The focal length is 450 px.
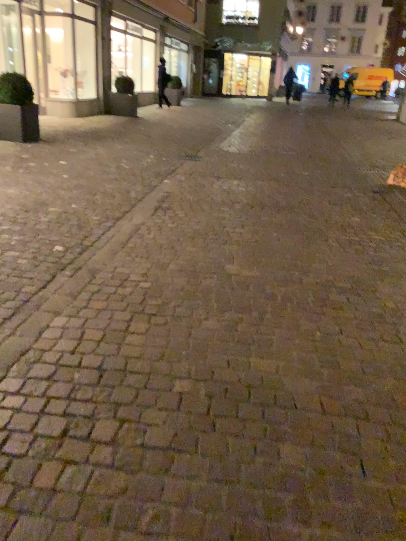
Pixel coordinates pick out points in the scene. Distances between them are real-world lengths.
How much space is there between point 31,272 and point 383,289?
7.95 feet

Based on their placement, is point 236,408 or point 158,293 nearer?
point 236,408

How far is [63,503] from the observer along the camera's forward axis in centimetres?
142

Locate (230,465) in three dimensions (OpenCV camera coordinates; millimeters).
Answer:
(101, 713, 1591)

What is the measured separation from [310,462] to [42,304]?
1749mm

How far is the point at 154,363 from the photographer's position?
2137mm

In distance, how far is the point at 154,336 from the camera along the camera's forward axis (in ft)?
7.77

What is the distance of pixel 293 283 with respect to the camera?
3096 mm

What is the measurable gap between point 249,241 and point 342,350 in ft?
5.44

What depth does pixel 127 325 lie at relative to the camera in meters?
2.45

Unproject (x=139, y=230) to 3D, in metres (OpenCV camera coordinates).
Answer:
(-0.55, -0.30, 3.97)

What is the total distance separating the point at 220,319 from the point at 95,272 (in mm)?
1026

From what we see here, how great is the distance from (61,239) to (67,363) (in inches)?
70.0

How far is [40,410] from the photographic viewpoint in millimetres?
1818

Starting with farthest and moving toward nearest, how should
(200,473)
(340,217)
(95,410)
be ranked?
1. (340,217)
2. (95,410)
3. (200,473)

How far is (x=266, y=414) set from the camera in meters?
1.84

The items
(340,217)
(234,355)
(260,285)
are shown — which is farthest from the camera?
(340,217)

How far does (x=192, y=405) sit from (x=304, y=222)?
300 centimetres

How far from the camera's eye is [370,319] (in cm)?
270

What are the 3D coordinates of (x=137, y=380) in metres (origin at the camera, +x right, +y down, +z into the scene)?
(-0.29, 0.52, 2.01)

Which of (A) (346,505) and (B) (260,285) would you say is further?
(B) (260,285)

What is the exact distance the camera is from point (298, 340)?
240 centimetres

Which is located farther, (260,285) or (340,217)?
(340,217)
